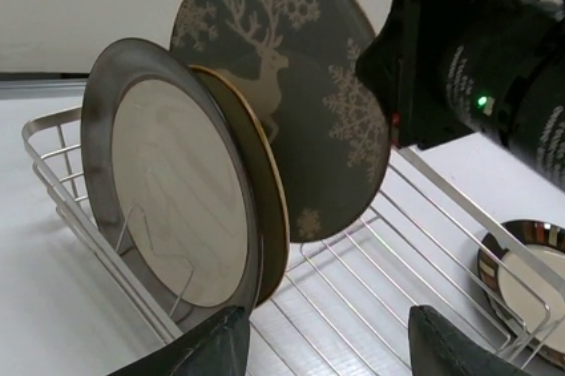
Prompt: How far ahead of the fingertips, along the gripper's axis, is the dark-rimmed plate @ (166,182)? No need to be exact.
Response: around 200 mm

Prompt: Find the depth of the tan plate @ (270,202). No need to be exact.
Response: around 334 mm

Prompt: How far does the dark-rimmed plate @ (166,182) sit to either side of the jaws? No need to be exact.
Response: left 125 mm

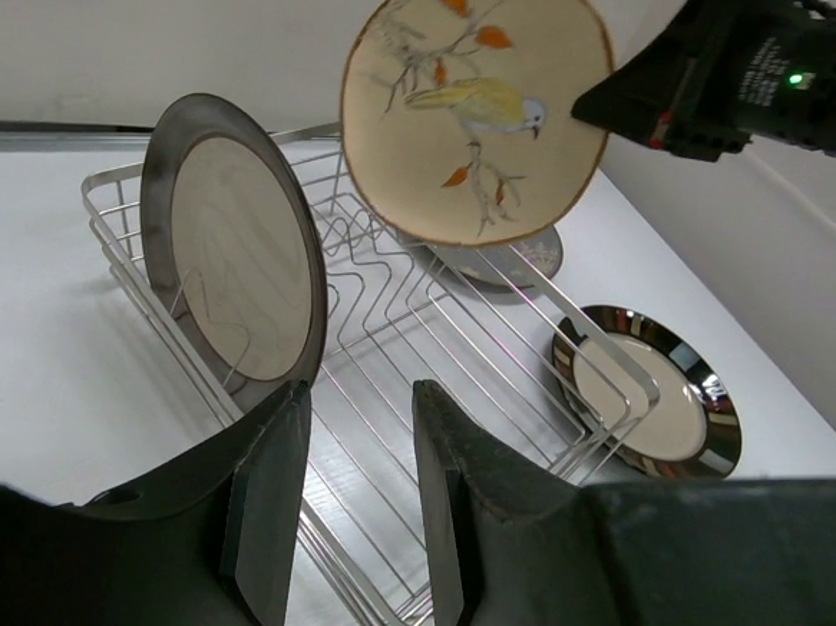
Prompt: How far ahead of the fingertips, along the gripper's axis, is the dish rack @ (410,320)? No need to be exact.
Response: around 287 mm

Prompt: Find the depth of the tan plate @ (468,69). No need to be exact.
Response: around 404 mm

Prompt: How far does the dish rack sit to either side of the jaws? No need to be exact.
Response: right 37 mm

